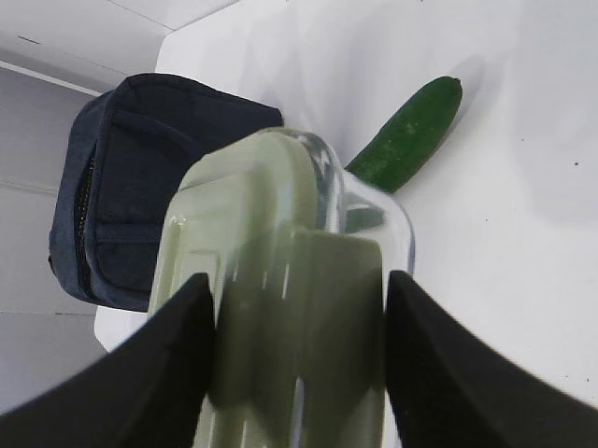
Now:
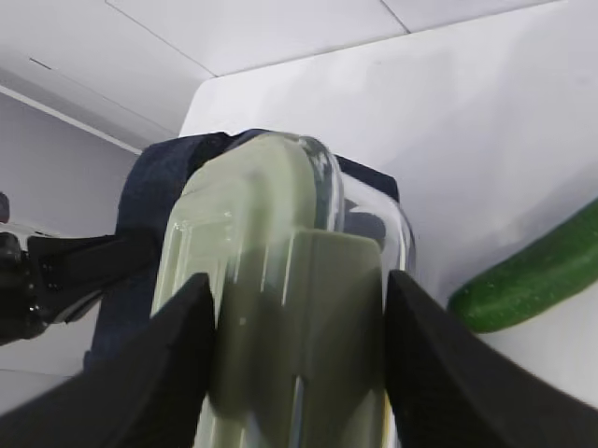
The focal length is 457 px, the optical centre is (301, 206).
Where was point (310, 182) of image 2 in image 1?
moved
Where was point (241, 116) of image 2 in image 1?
[193, 67]
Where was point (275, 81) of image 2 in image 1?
[215, 30]
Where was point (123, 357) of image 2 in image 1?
on the gripper
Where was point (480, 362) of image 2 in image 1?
on the gripper
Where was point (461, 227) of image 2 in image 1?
[336, 152]
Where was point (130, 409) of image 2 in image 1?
on the gripper
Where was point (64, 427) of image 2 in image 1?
on the gripper
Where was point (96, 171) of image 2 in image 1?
hidden
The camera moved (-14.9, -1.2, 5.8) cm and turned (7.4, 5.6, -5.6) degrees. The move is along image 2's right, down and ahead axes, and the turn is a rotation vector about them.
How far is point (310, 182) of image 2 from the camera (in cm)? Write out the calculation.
In image 1: it moved, so can't triangulate
Estimated depth: about 11.6 cm
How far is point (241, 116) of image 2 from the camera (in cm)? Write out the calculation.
In image 1: (193, 67)
Lens distortion: small
With the camera's turn undone = (193, 67) rotated by (-7.4, -5.6, 5.6) degrees = (160, 115)
Parallax in x = 160 - 241 = -81 px
Pixels from centre = 160 - 301 = -141 px
Depth = (focal length * move right - pixels from centre * move ahead) / parallax = (457 * (-14.9) - (-141) * 5.8) / (-81) = (-6809.3 - (-817.8)) / (-81) = -5991.5 / (-81) = 74.0 cm
